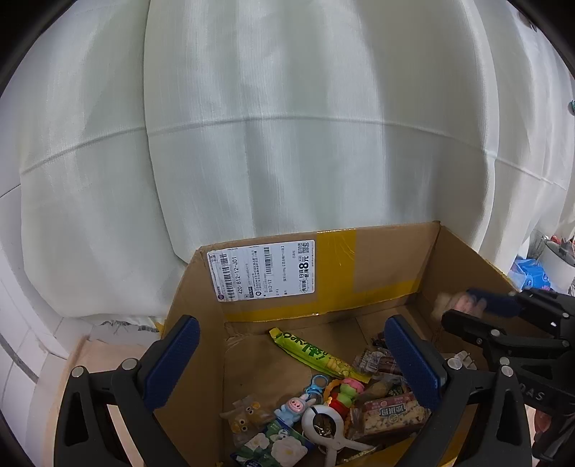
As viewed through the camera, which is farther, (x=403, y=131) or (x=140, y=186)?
(x=403, y=131)

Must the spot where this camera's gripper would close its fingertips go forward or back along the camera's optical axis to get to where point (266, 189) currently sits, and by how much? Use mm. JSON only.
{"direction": "forward", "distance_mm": 93}

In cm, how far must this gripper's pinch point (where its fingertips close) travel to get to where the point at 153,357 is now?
8.4

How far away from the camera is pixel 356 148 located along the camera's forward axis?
232mm

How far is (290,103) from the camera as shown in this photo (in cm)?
18.3

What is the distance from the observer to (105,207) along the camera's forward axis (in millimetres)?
156

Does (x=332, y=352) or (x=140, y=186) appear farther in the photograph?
(x=332, y=352)

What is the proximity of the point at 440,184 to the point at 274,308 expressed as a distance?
28.1 cm

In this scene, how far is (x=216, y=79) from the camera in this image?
0.14 m

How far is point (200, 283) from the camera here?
227 mm

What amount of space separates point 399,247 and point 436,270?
82 millimetres

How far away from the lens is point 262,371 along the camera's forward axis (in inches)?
10.52

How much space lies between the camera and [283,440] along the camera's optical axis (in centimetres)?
16.5

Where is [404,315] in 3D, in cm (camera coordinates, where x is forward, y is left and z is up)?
(33.5, -19.3, -11.0)

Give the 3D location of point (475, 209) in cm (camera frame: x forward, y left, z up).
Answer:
(20.7, -23.4, 5.3)

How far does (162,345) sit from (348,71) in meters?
0.28

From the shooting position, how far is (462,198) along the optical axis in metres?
0.22

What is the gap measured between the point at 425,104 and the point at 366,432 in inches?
14.60

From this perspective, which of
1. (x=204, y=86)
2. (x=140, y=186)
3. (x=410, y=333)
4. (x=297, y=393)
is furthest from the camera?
(x=297, y=393)

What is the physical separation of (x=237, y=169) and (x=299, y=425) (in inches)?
11.12

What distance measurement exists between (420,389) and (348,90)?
26.6cm

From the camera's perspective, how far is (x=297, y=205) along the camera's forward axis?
0.810 feet

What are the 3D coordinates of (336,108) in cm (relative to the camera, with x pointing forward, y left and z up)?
(20.1, -4.8, 15.5)

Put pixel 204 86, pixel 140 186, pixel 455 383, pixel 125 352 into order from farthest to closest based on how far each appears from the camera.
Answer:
pixel 125 352 → pixel 140 186 → pixel 204 86 → pixel 455 383

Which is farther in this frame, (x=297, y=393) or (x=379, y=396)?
(x=297, y=393)

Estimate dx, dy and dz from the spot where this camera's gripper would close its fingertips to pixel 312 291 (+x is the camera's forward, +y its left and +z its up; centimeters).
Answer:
(16.1, -2.7, -1.9)

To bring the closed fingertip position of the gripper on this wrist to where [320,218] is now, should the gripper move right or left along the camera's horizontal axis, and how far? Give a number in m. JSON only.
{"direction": "right", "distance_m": 0.034}
